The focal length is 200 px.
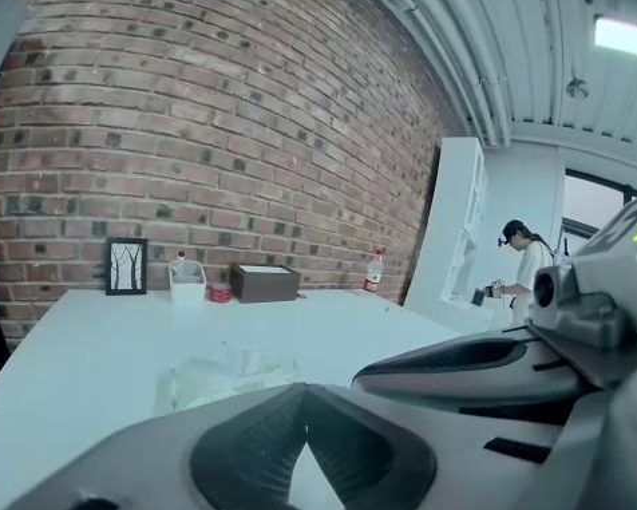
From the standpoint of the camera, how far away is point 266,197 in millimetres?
657

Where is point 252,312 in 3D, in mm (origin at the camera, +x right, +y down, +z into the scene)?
(-176, 151, 502)

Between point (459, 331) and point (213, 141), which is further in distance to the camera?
point (459, 331)

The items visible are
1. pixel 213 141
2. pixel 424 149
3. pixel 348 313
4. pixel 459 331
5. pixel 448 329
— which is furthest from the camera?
pixel 424 149

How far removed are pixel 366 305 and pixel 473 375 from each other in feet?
2.465

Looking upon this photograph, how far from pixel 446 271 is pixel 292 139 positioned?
119.7 centimetres

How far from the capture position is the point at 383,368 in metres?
0.094

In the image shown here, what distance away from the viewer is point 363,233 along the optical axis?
1.018 meters

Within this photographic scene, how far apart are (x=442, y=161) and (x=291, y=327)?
1543mm

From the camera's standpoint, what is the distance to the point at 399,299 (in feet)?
4.871

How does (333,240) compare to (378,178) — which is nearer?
(333,240)

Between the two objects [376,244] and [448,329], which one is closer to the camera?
[448,329]

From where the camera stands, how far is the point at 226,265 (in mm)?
611

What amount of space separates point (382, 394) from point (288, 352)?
323 mm

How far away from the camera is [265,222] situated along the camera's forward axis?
0.672m

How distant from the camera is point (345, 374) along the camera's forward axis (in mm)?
336

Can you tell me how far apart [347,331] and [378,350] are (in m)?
0.100

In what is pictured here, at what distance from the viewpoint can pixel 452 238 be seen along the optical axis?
1.223 metres

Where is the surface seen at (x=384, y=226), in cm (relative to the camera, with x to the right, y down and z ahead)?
(37.4, -16.3, 113.1)

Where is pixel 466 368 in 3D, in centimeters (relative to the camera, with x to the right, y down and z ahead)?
(6.4, 4.6, 6.7)

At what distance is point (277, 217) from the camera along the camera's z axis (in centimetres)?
69.8

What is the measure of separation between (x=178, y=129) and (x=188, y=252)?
34.7 cm

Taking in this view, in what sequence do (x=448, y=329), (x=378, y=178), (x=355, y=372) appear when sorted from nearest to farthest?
1. (x=355, y=372)
2. (x=448, y=329)
3. (x=378, y=178)
